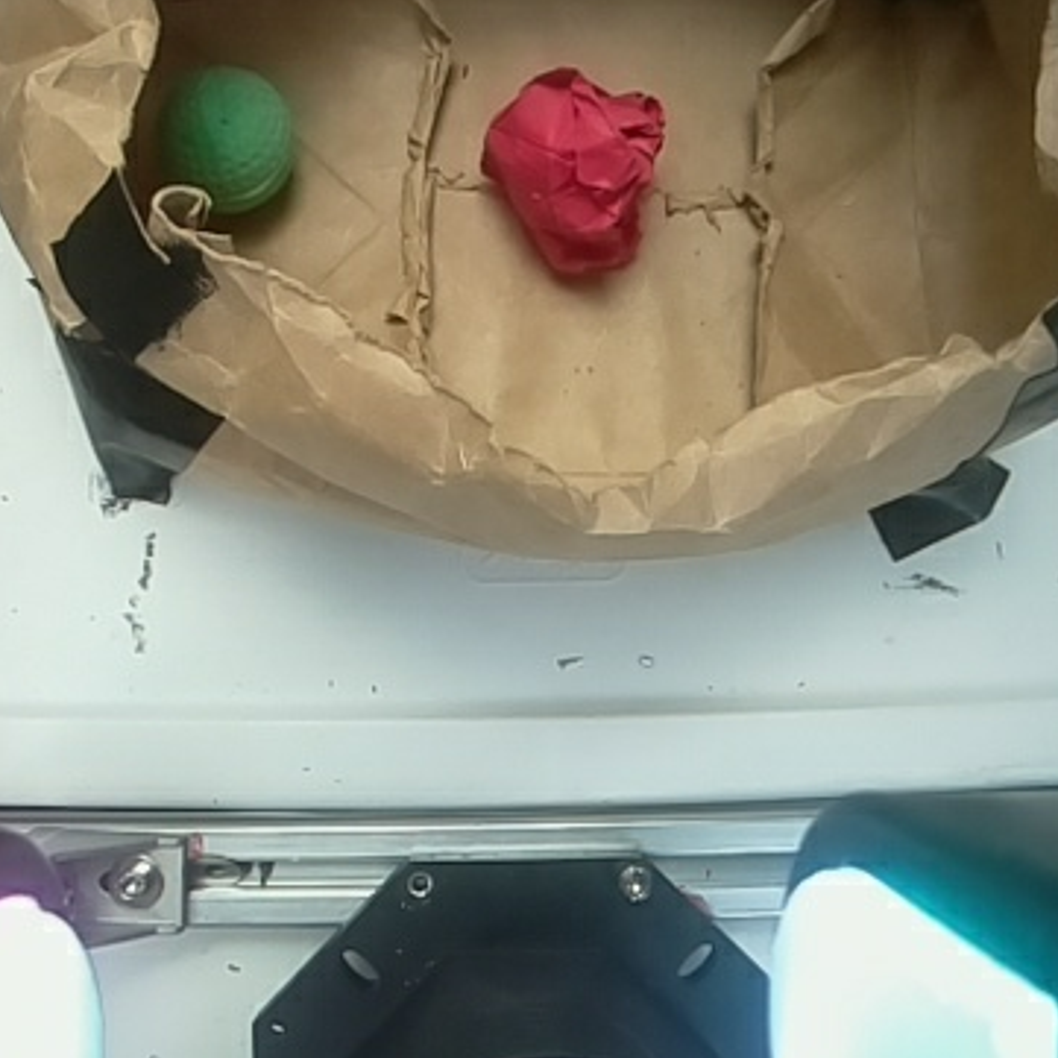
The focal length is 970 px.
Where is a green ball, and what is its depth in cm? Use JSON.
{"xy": [224, 115], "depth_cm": 26.6}
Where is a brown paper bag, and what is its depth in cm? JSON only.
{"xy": [895, 174], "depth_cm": 28.9}
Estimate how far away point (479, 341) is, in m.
0.290
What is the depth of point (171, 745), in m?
0.284
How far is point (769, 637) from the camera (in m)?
0.281
